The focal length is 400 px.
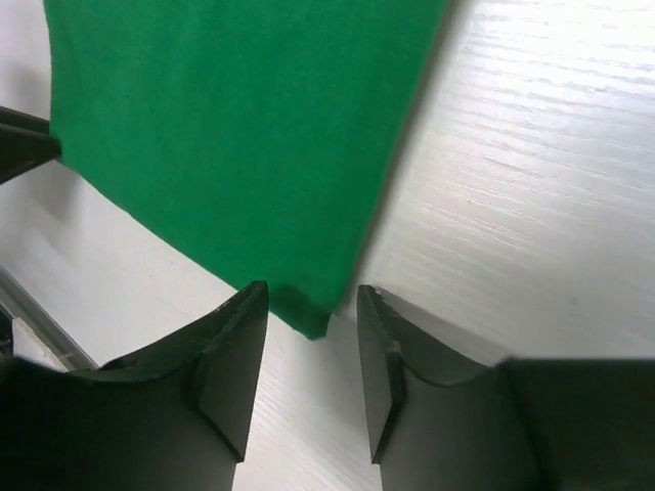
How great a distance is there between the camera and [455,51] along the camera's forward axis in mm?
119

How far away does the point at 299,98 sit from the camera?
15.2 centimetres

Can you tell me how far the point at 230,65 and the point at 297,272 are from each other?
0.09 m

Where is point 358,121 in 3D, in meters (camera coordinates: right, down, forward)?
(0.011, -0.046, 0.140)

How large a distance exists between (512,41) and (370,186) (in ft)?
0.20

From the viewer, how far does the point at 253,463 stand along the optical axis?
21.1 cm

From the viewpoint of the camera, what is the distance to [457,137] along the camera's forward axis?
0.12 metres

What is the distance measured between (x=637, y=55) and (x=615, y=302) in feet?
0.21

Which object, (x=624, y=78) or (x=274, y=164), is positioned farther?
(x=274, y=164)

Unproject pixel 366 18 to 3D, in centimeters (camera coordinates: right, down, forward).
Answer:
(1.3, -7.6, 13.0)

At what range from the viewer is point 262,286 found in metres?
0.14

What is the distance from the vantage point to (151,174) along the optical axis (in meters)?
0.22

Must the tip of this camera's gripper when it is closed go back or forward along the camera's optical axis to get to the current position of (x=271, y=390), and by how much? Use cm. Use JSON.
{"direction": "forward", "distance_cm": 4.4}

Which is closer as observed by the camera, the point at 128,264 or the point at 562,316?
the point at 562,316

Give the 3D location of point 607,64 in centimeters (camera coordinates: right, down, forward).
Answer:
(7.1, -4.7, 10.0)

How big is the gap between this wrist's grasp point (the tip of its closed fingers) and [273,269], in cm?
3.3

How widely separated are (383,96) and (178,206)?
0.409ft

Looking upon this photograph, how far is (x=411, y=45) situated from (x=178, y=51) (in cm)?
11.7

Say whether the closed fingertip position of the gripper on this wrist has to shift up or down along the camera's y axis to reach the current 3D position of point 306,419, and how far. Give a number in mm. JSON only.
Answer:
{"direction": "down", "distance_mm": 61}

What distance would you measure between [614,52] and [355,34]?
0.07 metres

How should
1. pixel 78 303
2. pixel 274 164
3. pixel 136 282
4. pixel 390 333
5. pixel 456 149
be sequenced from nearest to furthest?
pixel 390 333 → pixel 456 149 → pixel 274 164 → pixel 136 282 → pixel 78 303

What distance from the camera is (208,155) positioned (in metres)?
0.19

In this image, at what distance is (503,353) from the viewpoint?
0.13 meters

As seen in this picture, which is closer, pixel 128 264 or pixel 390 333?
pixel 390 333

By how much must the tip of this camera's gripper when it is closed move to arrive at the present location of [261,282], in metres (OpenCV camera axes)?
(-0.019, -0.005, 0.003)

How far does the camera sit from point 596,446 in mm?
31

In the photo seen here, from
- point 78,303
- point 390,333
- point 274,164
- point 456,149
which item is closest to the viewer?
point 390,333
